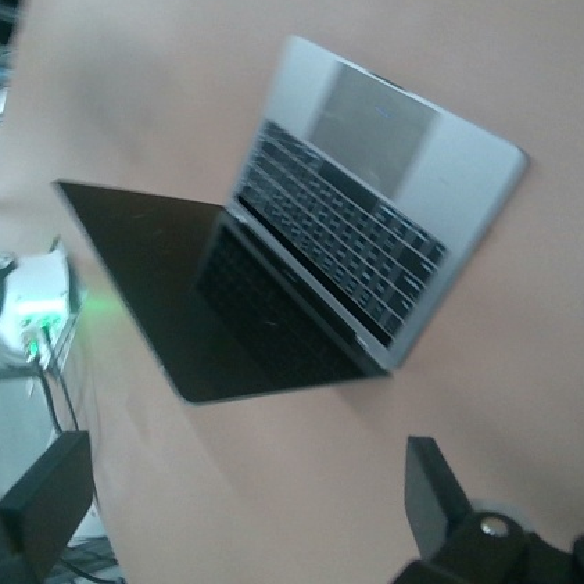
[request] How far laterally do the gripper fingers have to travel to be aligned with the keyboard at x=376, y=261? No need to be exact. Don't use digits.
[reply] nine centimetres to the right
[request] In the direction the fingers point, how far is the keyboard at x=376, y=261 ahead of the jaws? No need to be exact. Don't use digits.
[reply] thirty-two centimetres
